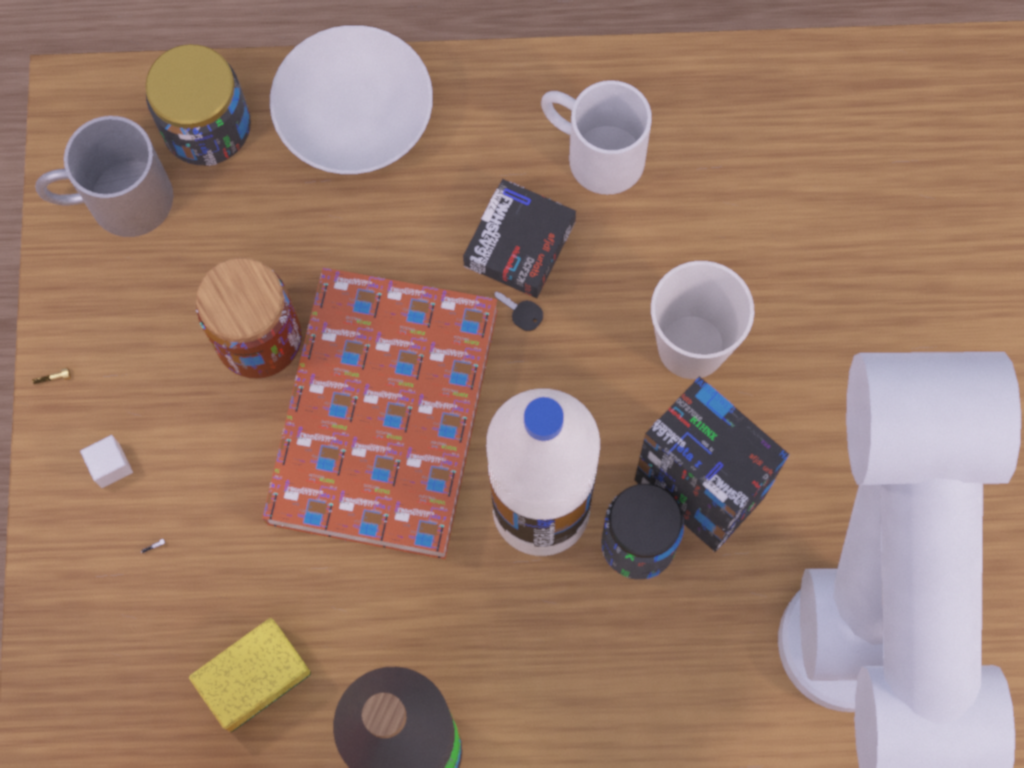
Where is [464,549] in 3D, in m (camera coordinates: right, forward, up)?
(-0.043, 1.595, -0.149)

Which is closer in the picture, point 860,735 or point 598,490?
point 860,735

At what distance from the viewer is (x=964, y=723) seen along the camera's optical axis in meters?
1.298

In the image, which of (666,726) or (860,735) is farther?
(666,726)

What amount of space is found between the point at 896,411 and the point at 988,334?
1.639 ft

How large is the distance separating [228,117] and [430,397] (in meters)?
0.320

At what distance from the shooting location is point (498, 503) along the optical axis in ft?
4.843

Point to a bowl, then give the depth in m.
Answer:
(351, 99), 1.717 m

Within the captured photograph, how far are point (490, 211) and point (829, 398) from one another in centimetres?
35.8

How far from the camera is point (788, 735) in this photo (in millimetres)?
1546

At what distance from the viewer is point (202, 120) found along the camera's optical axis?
1.615m

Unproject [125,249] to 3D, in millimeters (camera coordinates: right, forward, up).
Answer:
(-366, 1680, 127)

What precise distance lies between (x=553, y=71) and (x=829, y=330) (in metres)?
0.368

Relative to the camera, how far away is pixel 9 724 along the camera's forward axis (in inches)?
61.22

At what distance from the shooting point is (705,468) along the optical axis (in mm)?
1442

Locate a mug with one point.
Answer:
[604,128]

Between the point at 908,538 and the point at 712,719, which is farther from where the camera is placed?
the point at 712,719

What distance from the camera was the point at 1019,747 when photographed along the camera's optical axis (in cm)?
154.1

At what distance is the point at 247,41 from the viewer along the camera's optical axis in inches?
103.63
